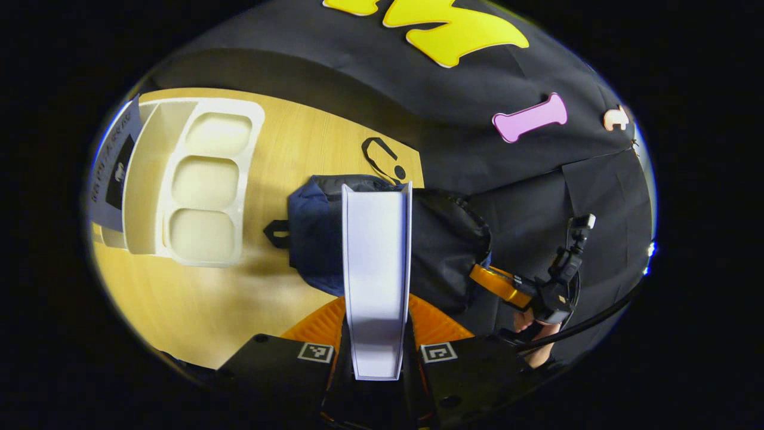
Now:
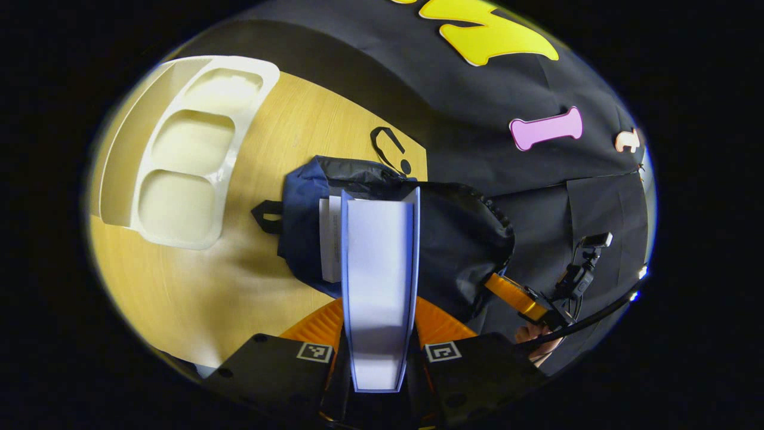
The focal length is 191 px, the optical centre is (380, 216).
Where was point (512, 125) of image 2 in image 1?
[495, 120]
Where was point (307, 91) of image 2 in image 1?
[296, 114]
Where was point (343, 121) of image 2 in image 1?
[334, 138]
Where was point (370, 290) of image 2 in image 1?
moved
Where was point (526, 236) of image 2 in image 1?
[528, 225]
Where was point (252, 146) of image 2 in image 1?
[256, 175]
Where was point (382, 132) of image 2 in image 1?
[373, 143]
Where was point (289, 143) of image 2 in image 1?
[287, 166]
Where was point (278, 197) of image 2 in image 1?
[284, 216]
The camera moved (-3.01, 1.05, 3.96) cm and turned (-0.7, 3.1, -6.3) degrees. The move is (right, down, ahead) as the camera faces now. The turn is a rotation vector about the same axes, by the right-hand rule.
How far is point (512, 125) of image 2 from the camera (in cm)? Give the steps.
Match in image 1: (495, 120)
Lens distortion: too large to triangulate
Estimated depth ≈ 38.7 cm
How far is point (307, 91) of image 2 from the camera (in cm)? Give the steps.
Match in image 1: (296, 114)
Lens distortion: too large to triangulate
Estimated depth ≈ 34.5 cm
